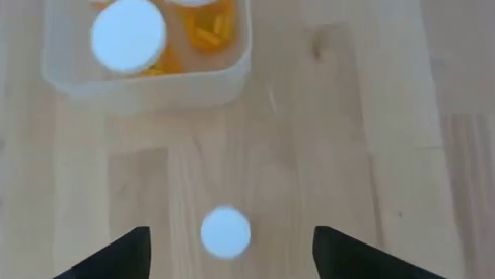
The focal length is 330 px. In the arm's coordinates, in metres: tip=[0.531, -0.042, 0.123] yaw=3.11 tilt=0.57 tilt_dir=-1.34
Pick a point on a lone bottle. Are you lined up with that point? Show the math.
Lone bottle: pixel (226, 232)
Where the gripper would land: (244, 246)
Offset right in the picture ≈ -0.008 m
Offset up in the picture ≈ 0.007 m
Picture right, in the arm's axes = (cos(yaw), sin(yaw)) = (cos(3.11), sin(3.11)) = (-1.000, 0.032)
Picture up, in the arm's axes = (-sin(yaw), cos(yaw)) = (-0.032, -1.000)
Move = offset right · picture right + offset up · picture up = -0.008 · (-1.000, 0.032) + 0.007 · (-0.032, -1.000) = (0.008, -0.007) m
Target = tip + move = (0.531, -0.042) + (0.008, -0.007) = (0.539, -0.049) m
Length of the move = √(0.008² + (-0.007)²) = 0.011 m
Lined up (within 0.02 m)? 0.011 < 0.02, so yes
